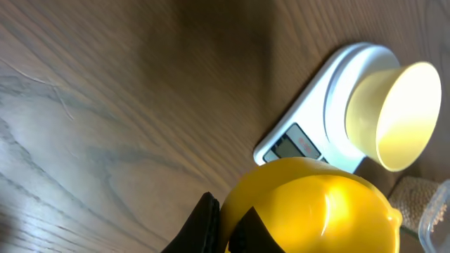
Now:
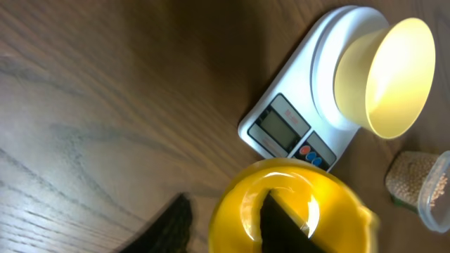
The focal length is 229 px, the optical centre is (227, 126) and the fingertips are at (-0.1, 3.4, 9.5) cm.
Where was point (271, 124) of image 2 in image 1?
[284, 150]
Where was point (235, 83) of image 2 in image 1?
[251, 112]
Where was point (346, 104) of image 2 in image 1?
[356, 134]
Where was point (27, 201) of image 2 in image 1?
[59, 216]
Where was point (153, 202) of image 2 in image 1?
[172, 222]
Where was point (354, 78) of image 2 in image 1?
[365, 112]
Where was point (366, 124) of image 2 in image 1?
[374, 155]
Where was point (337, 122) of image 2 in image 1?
[346, 150]
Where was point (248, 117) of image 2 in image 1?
[264, 143]
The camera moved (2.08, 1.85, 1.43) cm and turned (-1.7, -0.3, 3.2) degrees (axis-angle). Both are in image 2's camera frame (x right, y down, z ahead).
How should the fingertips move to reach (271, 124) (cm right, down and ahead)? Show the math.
Match in image 1: (284, 150)
Lens distortion: small
Without the rotation = (284, 150) rotated by (1.7, 0.3, -3.2) degrees = (286, 140)
Shift in y = 140 − 124 = 16 px
Pixels from centre = 140 − 126 = 14 px
Depth = (focal length × move down − pixels from centre × move ahead) ÷ shift = (229 × 1.85 − 14 × 1.43) ÷ 16 = (423.65 − 20.02) ÷ 16 = 403.63 ÷ 16 = 25.2 cm
Right of the camera = (x − centre x) × depth ÷ focal length = (271 − 227) × 25.2 ÷ 229 = 4.8 cm
Down from the camera = (y − centre y) × depth ÷ focal length = (124 − 126) × 25.2 ÷ 229 = -0.2 cm
Offset = (right, down, depth) − fingertips = (4.8, -0.2, 25.2) − (-0.1, 3.4, 9.5) = (4.9, -3.6, 15.7) cm
Between the fingers? no
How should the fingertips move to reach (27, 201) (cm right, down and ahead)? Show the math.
Match in image 1: (59, 216)
Lens distortion: small
Without the rotation = (59, 216) rotated by (1.7, 0.3, -3.2) degrees = (68, 217)
Shift in x = 68 − 27 = 41 px
Pixels from centre = 68 − 227 = -159 px
Depth = (focal length × move right − pixels from centre × move ahead) ÷ shift = (229 × 2.08 − (-159) × 1.43) ÷ 41 = (476.32 − (-227.37)) ÷ 41 = 703.69 ÷ 41 = 17.2 cm
Right of the camera ≈ -15.3 cm
Down from the camera ≈ 5.7 cm
Offset = (right, down, depth) − fingertips = (-15.3, 5.7, 17.2) − (-0.1, 3.4, 9.5) = (-15.2, 2.3, 7.7) cm
Between the fingers? no
